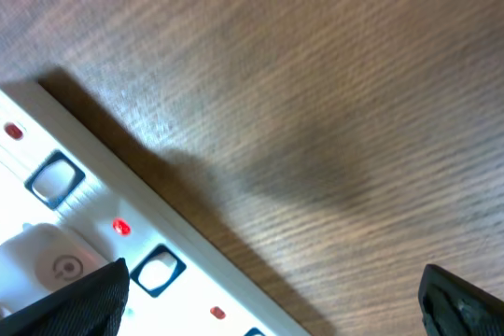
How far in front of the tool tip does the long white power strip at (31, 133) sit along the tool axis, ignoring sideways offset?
around 32 millimeters
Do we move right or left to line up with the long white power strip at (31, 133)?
left
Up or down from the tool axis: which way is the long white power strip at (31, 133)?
up
